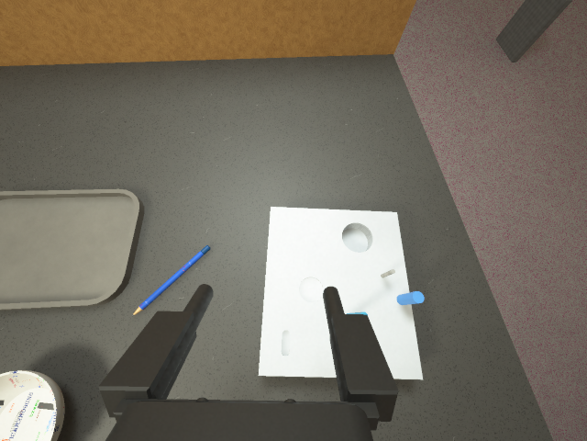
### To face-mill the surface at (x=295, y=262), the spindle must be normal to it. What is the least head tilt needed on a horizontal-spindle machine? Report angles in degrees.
90

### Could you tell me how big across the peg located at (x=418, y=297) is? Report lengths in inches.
0.5

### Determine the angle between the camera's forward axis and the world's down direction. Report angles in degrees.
23

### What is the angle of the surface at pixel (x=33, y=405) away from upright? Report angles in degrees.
90

